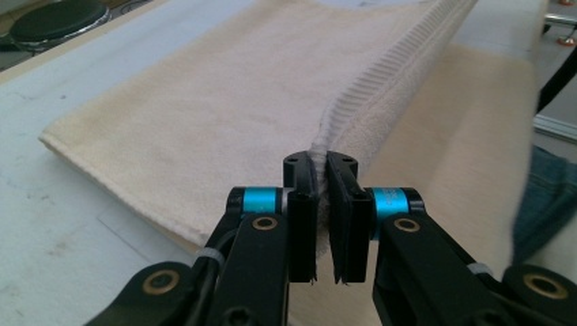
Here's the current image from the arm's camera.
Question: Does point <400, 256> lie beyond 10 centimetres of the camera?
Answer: no

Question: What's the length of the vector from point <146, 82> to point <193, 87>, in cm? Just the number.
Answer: 5.2

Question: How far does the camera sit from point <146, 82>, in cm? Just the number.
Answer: 31.1

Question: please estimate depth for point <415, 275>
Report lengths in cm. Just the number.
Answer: 5.6

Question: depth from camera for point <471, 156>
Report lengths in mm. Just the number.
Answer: 236

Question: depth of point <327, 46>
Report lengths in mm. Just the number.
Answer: 346

